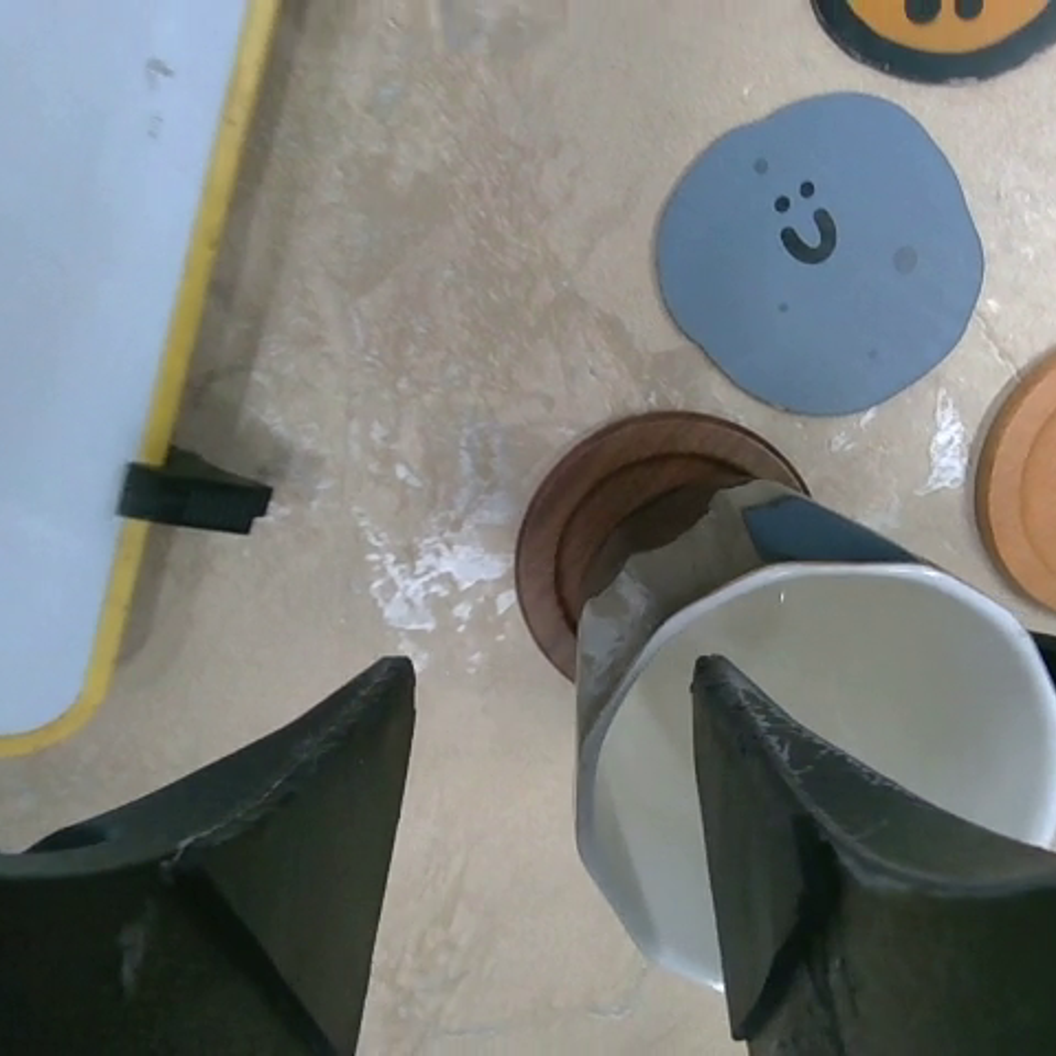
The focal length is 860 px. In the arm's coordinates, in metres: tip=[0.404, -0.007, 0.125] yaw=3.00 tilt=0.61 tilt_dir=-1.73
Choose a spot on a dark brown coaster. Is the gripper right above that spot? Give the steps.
Dark brown coaster: pixel (641, 478)
Going straight down, the gripper lands at: (563, 547)
Offset right in the image ~ 0.021 m
Offset up in the image ~ 0.020 m
Image right, in the arm's axes = (cos(yaw), sin(yaw)) = (cos(3.00), sin(3.00)) = (-0.990, 0.141)
Image up, in the arm's axes = (-sin(yaw), cos(yaw)) = (-0.141, -0.990)
Move = offset right * image right + offset up * image up = 0.021 * (-0.990, 0.141) + 0.020 * (-0.141, -0.990) = (-0.024, -0.017) m
Goal = tip + move = (0.404, -0.007) + (-0.024, -0.017) = (0.380, -0.024) m
Distance to move = sqrt((-0.024)**2 + (-0.017)**2) = 0.029 m
Lined up (within 0.02 m)? 0.029 >= 0.02, so no
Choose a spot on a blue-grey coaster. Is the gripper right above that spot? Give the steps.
Blue-grey coaster: pixel (821, 265)
Going straight down, the gripper lands at: (563, 547)
Offset right in the image ~ 0.071 m
Offset up in the image ~ 0.079 m
Image right, in the arm's axes = (cos(yaw), sin(yaw)) = (cos(3.00), sin(3.00)) = (-0.990, 0.141)
Image up, in the arm's axes = (-sin(yaw), cos(yaw)) = (-0.141, -0.990)
Move = offset right * image right + offset up * image up = 0.071 * (-0.990, 0.141) + 0.079 * (-0.141, -0.990) = (-0.081, -0.068) m
Goal = tip + move = (0.404, -0.007) + (-0.081, -0.068) = (0.323, -0.075) m
Distance to move = sqrt((-0.081)**2 + (-0.068)**2) = 0.106 m
Lined up (within 0.02 m)? 0.106 >= 0.02, so no
